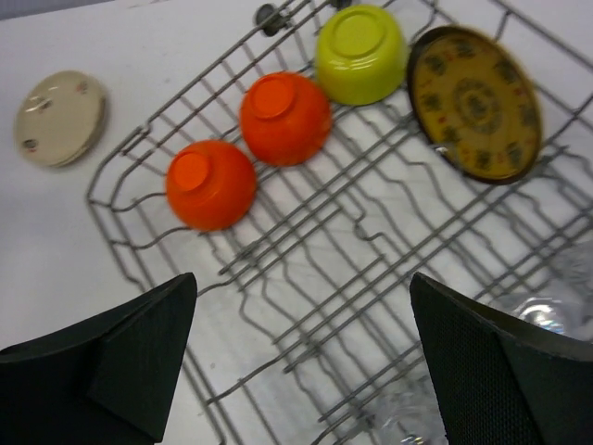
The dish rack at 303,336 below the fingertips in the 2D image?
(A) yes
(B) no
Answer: A
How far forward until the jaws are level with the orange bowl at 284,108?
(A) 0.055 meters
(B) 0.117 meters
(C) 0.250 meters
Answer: C
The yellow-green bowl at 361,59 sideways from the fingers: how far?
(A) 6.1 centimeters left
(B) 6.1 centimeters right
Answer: B
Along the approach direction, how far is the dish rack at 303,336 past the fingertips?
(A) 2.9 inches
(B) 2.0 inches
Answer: A
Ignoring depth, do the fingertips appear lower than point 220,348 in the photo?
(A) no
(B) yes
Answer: A
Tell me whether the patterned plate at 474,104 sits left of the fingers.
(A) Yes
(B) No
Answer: B
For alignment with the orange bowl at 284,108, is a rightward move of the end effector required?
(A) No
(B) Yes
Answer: A
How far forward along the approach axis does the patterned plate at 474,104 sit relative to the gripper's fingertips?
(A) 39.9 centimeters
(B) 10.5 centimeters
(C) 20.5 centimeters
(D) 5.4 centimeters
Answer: C
